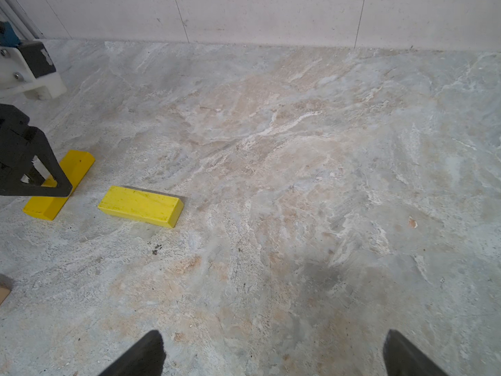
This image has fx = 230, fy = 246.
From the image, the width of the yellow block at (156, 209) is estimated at 3.2 cm.
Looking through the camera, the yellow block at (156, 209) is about 24.7 cm away.
